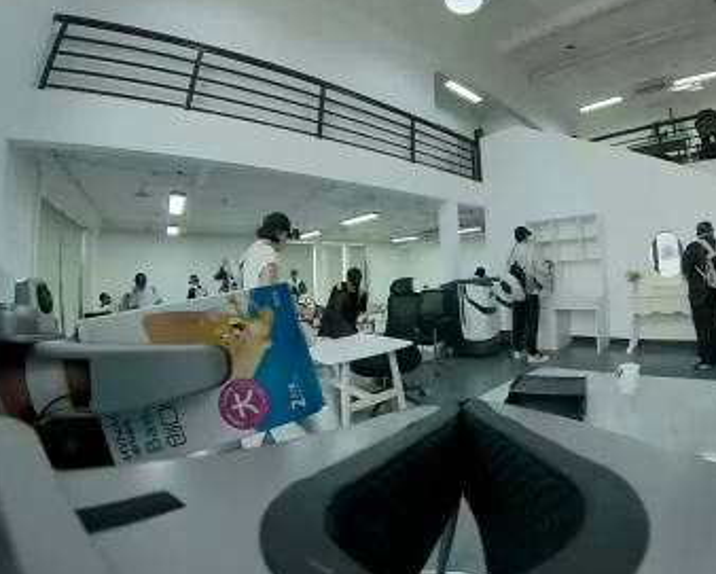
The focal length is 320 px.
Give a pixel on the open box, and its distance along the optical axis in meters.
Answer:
(547, 392), 0.857 meters

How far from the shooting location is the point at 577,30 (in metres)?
4.111

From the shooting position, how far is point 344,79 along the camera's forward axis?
392.4cm

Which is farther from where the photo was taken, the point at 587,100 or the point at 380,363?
the point at 587,100

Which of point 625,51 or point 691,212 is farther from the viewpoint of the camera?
point 625,51

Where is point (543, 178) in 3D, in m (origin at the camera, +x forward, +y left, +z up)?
(4.003, -2.704, 1.611)

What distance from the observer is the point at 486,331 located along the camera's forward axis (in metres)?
3.966

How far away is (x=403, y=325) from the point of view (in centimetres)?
281.6

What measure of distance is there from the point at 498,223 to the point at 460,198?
2.576 feet

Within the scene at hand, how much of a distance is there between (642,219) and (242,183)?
5333mm

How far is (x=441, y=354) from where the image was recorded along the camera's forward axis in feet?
13.964

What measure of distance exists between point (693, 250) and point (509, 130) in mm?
3512

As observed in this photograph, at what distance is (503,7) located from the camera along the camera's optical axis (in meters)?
4.166

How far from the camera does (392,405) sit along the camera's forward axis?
288.7 cm

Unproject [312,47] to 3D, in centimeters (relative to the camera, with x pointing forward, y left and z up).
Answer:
(366.9, 79.2, 308.7)

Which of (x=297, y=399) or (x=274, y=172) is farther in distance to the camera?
(x=274, y=172)

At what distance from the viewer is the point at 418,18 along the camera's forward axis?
4334 millimetres

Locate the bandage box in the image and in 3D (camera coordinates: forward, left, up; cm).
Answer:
[282, 354], at (20.8, 4.8, -4.2)

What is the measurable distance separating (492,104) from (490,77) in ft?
2.669
